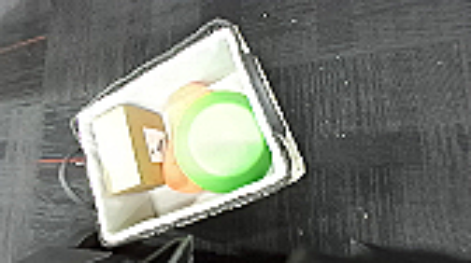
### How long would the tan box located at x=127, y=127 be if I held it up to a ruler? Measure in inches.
Somewhere around 6.7 inches.

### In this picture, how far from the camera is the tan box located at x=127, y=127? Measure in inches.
Approximately 19.3 inches.

